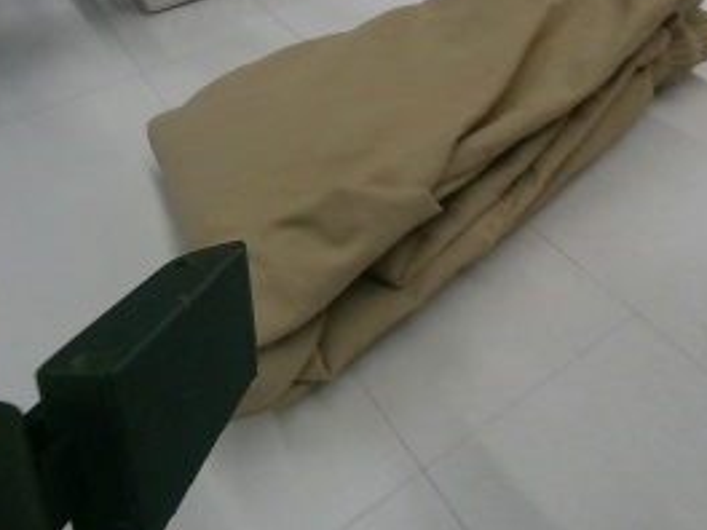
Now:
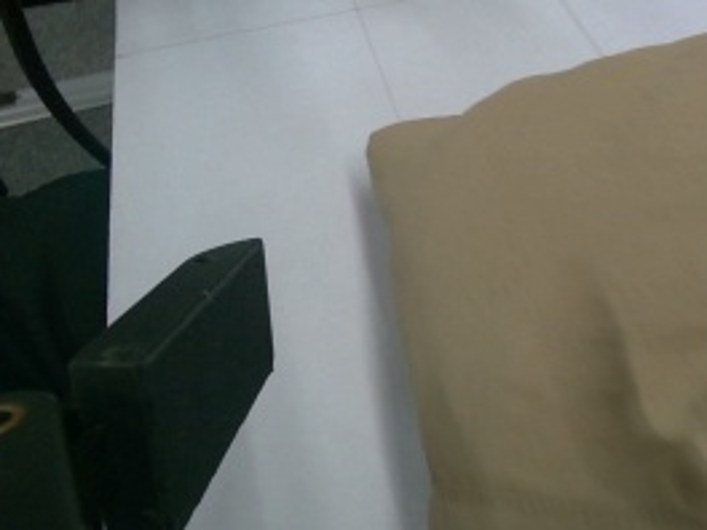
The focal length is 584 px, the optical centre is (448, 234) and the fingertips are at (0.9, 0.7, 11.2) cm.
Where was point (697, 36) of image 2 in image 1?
[367, 22]
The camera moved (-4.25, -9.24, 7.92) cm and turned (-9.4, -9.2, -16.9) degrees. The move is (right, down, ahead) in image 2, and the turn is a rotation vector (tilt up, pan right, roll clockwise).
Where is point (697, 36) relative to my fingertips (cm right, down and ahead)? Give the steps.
In image 1: (367, 22)
Lens distortion: small
Corrected for the turn = (367, 22) rotated by (9.4, 9.2, 16.9) degrees = (542, -95)
Disparity in x = 542 − 697 = -155 px
Pixels from centre = 542 − 448 = 94 px
Depth = (focal length × move right − pixels from centre × move ahead) ÷ disparity = (584 × (-4.25) − 94 × 7.92) ÷ (-155) = (-2482 − 744.48) ÷ (-155) = -3226.48 ÷ (-155) = 20.8 cm
Right of the camera = (x − centre x) × depth ÷ focal length = (697 − 448) × 20.8 ÷ 584 = 8.9 cm
Down from the camera = (y − centre y) × depth ÷ focal length = (36 − 234) × 20.8 ÷ 584 = -7.1 cm
Offset = (right, down, depth) − fingertips = (8.9, -7.1, 20.8) − (0.9, 0.7, 11.2) = (8.0, -7.8, 9.6) cm
Between the fingers? no
